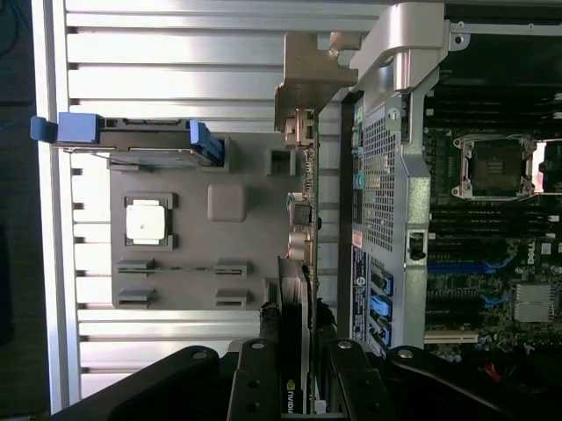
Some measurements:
Comparing how far the spot at pixel (x=269, y=163) and the spot at pixel (x=391, y=152) are from the camera, the farther is the spot at pixel (x=269, y=163).
The Euclidean distance from the spot at pixel (x=138, y=175) to the spot at pixel (x=177, y=103) measures 9.5 cm.
The spot at pixel (x=41, y=393) and the spot at pixel (x=110, y=346) sit about 140.6 cm from each other.
The distance between the lens and the spot at pixel (x=177, y=103) is 39.9 cm.
Seen from the camera, the spot at pixel (x=111, y=355) lies at a depth of 41.7 cm.
The estimated depth of the spot at pixel (x=41, y=393) from the camera is 142.4 cm.
Along the camera's viewing axis, the spot at pixel (x=110, y=346) is 41.6 cm out.
